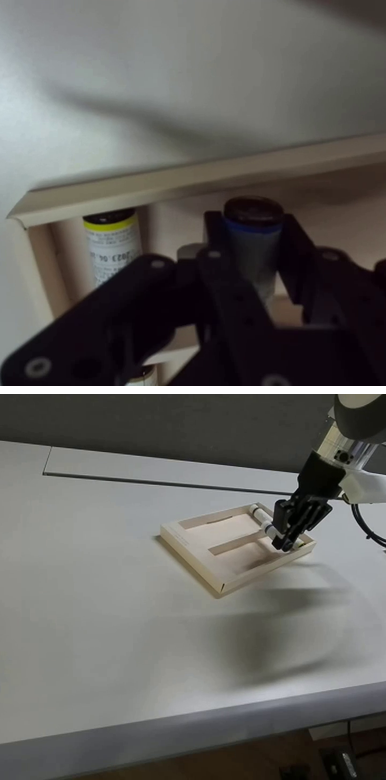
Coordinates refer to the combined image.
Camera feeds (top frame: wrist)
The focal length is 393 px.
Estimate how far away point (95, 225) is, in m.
0.170
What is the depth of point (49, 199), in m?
0.173
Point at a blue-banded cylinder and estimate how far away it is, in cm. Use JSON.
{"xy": [255, 255], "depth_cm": 14.8}
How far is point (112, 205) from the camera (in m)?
0.166
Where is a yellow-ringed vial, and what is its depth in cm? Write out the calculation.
Pixel: (113, 249)
Edge pixels: (88, 251), (140, 240)
Span in the image = √((140 - 88)² + (251 - 240)²) = 53 px
Physical span ≈ 2.3 cm
Distance from the camera = focal length · physical span / span in the image = 393 · 2.3 / 53 = 17.1 cm
